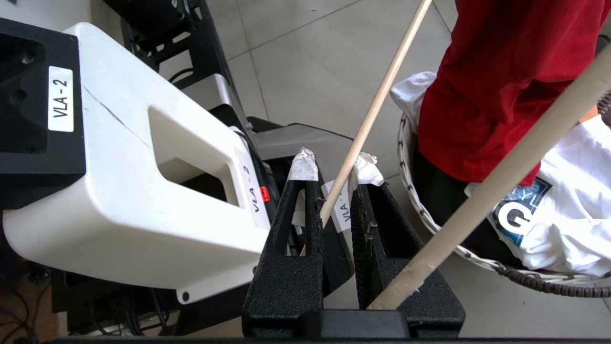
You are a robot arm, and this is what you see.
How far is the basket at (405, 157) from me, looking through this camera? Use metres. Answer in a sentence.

The basket at (405, 157) sits about 0.531 meters away.

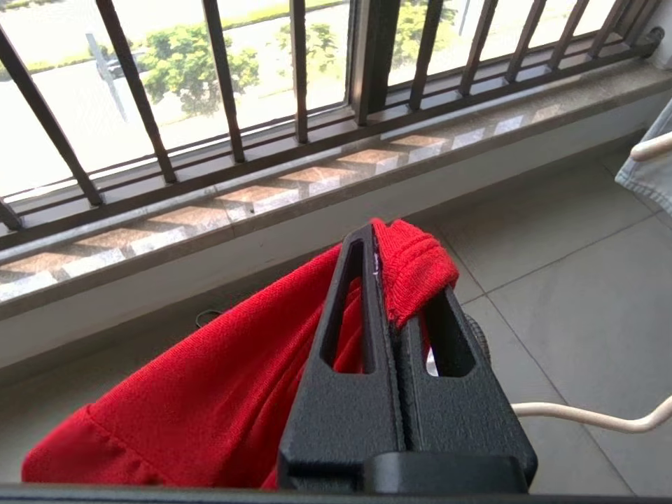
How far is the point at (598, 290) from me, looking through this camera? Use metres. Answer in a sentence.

The point at (598, 290) sits about 1.135 meters away.

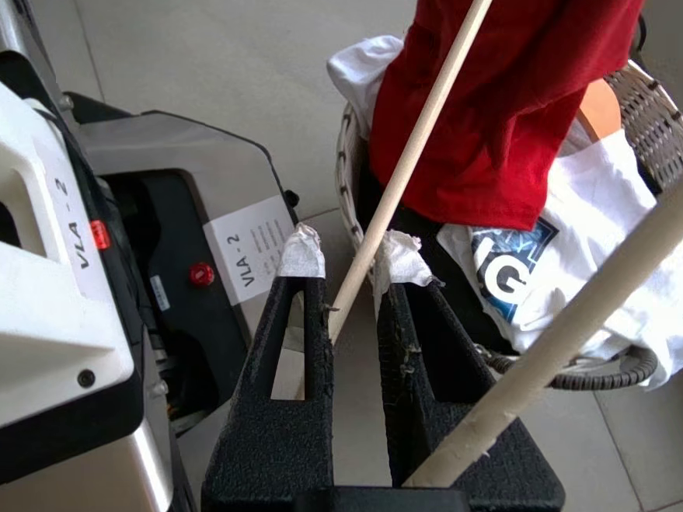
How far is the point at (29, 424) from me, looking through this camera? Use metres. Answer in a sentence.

The point at (29, 424) sits about 0.290 meters away.

